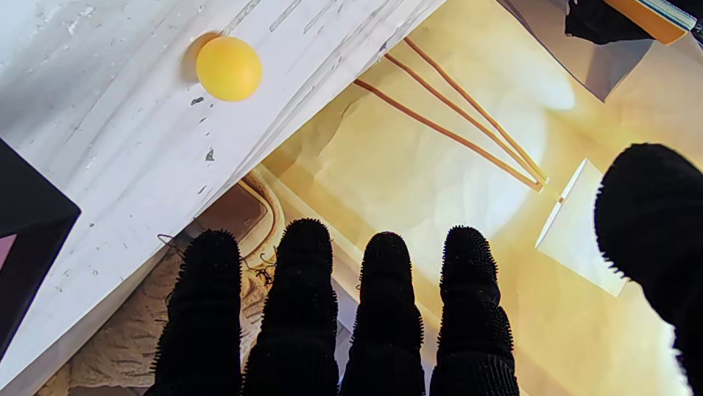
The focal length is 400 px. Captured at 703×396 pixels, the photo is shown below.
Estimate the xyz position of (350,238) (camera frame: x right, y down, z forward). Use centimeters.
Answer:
(-0.1, 5.9, 58.5)

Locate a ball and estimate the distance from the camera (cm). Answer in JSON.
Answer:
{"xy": [228, 68], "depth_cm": 24.9}

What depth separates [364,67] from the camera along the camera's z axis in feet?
2.010

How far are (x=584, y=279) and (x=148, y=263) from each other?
654mm

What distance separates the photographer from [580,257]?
0.660 meters

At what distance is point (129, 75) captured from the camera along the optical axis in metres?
0.220

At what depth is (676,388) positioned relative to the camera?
0.612 meters

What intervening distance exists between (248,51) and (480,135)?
0.538 m

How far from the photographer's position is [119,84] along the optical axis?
220 mm

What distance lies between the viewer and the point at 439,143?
26.92 inches

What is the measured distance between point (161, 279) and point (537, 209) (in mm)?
590

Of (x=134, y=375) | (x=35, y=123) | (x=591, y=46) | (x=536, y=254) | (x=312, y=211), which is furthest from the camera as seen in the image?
(x=591, y=46)

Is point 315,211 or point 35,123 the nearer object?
point 35,123

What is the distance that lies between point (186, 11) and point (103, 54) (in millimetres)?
50

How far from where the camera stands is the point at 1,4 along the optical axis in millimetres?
144

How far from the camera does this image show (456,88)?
2.420ft

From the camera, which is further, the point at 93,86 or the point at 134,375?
the point at 134,375

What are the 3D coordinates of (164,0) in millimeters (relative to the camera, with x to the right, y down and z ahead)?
(-92, -98, 203)
